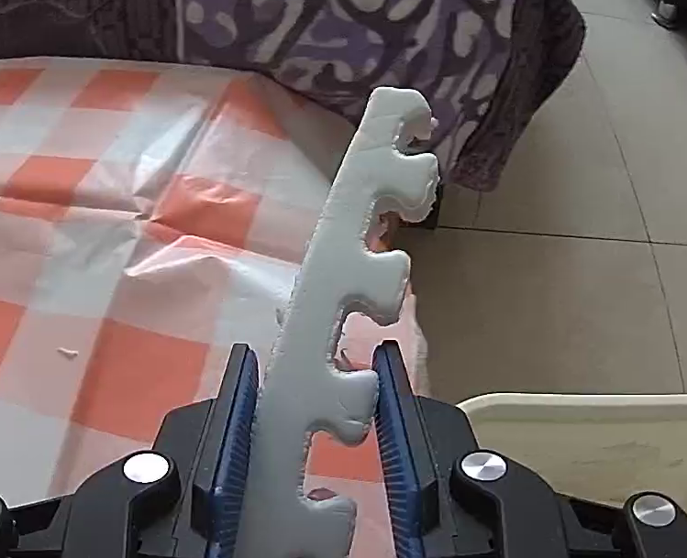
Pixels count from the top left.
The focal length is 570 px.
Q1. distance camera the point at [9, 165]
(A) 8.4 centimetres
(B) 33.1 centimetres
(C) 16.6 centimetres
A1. (B)

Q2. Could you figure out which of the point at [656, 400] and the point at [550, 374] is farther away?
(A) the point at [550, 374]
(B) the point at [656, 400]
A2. (A)

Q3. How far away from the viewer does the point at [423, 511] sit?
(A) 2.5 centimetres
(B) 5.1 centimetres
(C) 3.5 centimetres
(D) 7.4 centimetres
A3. (D)

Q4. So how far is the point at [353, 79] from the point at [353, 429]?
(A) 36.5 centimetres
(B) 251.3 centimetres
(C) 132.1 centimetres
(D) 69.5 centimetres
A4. (A)

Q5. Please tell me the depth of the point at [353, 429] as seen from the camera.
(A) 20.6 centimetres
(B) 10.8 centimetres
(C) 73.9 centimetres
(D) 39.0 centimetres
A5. (B)

